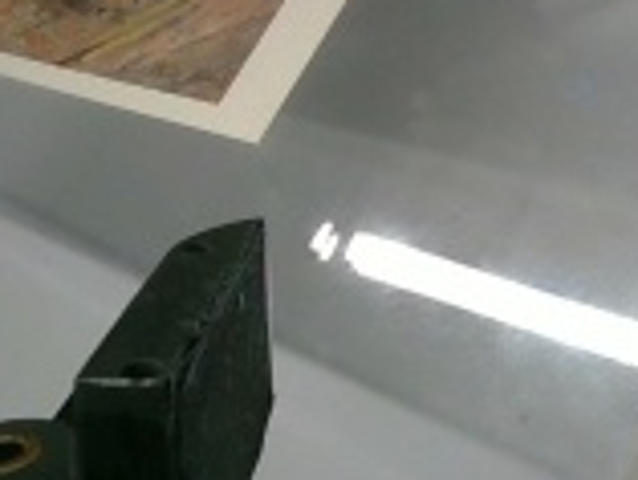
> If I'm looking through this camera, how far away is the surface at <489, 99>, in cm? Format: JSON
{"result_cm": 21.1}
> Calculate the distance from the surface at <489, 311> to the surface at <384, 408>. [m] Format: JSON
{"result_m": 0.029}
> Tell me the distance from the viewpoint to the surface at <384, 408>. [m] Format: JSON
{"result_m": 0.177}
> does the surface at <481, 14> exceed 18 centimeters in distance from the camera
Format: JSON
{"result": true}
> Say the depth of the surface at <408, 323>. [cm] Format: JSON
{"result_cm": 18.6}
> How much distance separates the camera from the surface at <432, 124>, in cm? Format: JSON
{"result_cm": 21.5}
